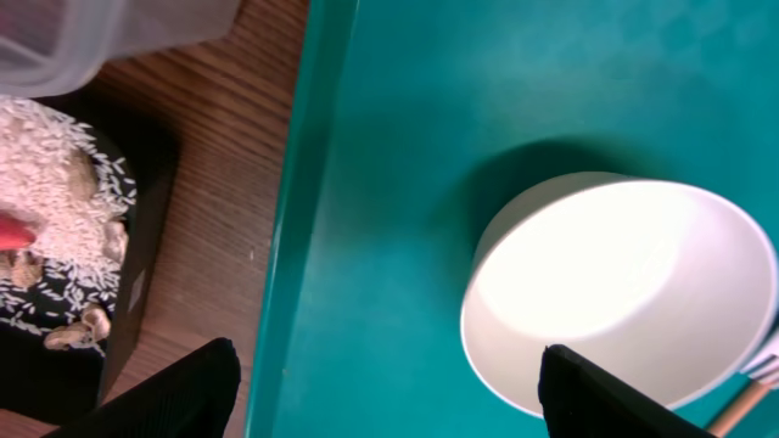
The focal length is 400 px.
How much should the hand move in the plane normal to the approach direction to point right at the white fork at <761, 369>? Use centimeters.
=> Aligning the claw with the white fork at <761, 369> in the gripper frame takes 20.4 cm to the right and 9.6 cm down.
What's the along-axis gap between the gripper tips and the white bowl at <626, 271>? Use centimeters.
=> 9.2 cm along the approach axis.
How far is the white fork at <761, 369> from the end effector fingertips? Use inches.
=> 9.5 in, roughly.
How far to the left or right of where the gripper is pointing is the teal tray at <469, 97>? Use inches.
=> Close to 1.4 in to the right.
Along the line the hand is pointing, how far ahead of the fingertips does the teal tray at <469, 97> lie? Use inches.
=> Estimated 4.2 in.
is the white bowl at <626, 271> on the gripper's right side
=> Yes
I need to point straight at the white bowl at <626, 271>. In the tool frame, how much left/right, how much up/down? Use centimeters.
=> It's 11.6 cm to the right and 3.6 cm down in the gripper's frame.
